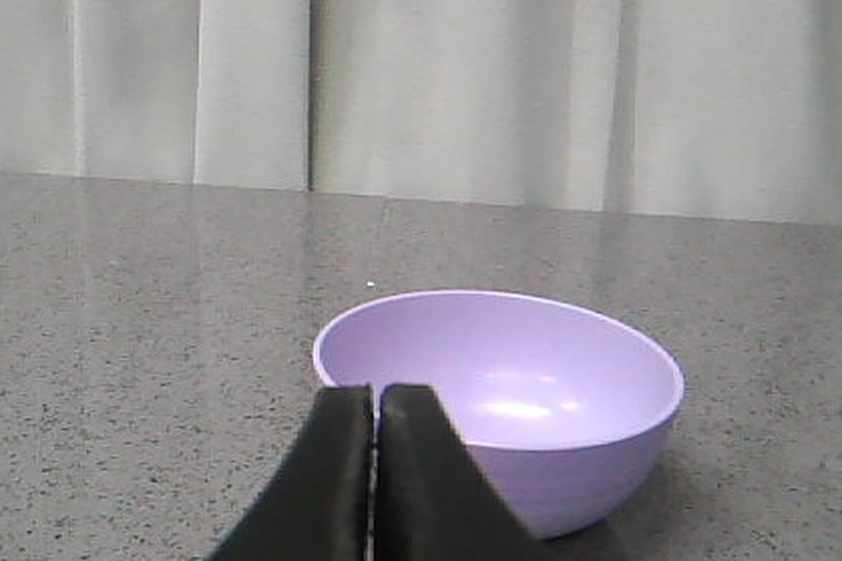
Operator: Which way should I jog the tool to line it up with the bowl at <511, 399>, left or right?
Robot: Right.
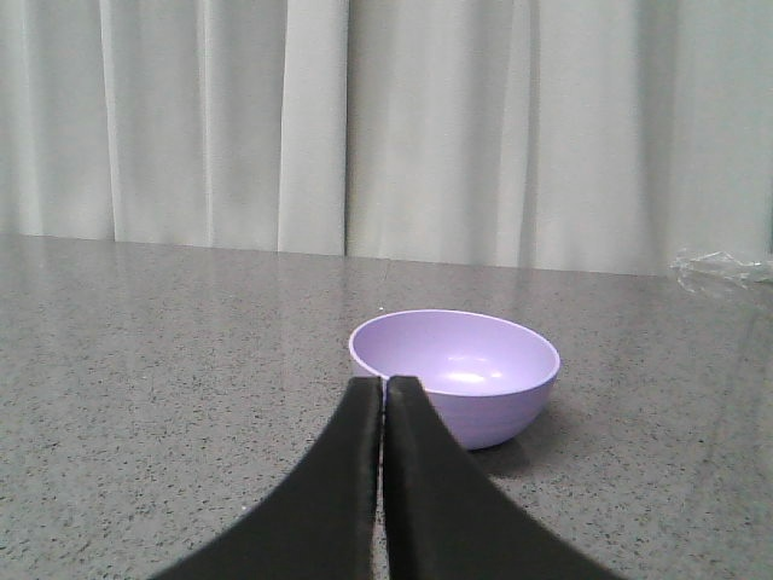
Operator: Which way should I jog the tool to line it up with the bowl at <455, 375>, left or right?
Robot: Right.
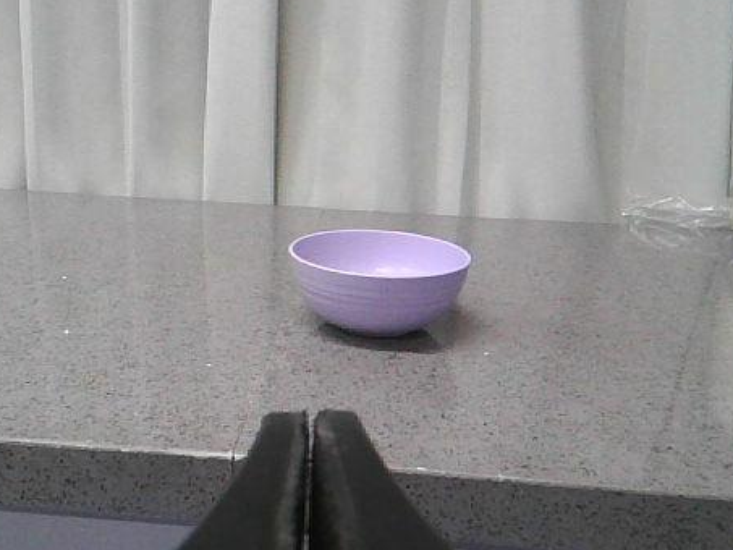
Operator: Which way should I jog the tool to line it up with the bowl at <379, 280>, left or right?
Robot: Right.
